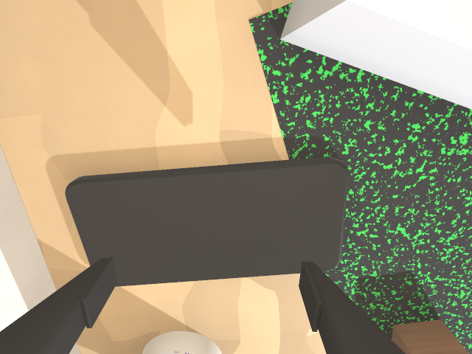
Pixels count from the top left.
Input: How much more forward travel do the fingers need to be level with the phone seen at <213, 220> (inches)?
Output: About 1.3in
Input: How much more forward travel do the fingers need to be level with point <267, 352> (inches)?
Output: About 1.7in
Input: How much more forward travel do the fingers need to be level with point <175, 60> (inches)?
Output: About 1.5in
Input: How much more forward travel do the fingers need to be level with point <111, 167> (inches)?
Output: About 1.6in
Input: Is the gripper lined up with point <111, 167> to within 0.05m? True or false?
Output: False
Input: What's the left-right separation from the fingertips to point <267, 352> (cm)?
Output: 3.7cm to the right
